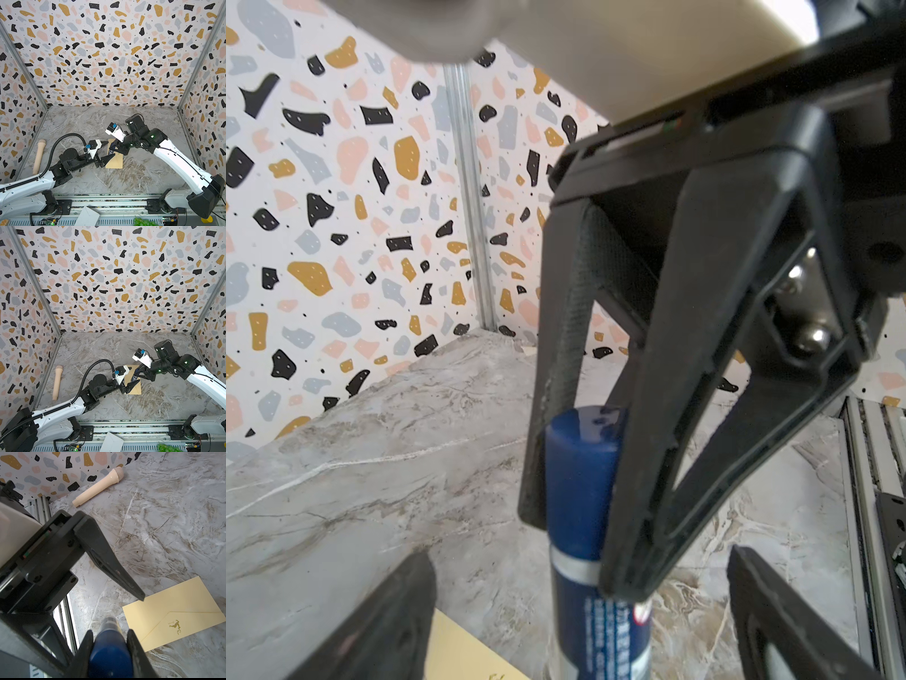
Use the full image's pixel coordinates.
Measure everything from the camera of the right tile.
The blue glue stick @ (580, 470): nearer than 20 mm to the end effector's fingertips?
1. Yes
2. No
2
